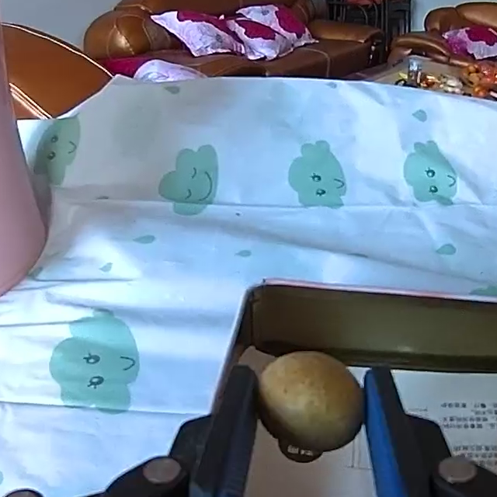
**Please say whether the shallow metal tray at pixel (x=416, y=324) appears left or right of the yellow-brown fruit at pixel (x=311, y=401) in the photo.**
right

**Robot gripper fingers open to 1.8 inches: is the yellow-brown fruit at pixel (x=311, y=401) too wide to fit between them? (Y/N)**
N.

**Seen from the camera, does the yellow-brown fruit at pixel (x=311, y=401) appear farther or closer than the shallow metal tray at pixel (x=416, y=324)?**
closer

